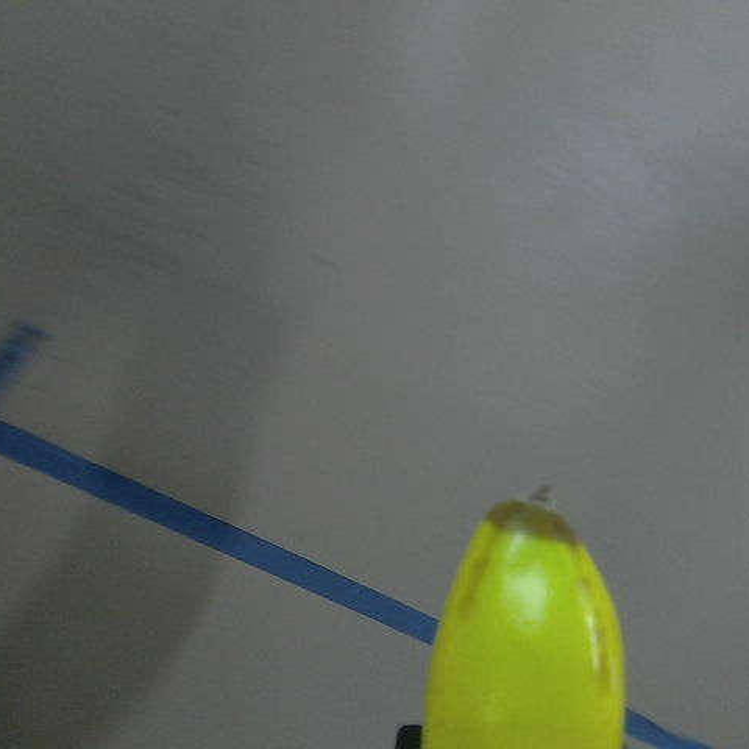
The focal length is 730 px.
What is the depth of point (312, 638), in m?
0.263
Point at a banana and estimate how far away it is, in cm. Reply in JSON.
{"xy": [528, 648], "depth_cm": 12.4}
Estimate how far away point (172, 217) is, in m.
0.258
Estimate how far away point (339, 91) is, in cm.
28.5
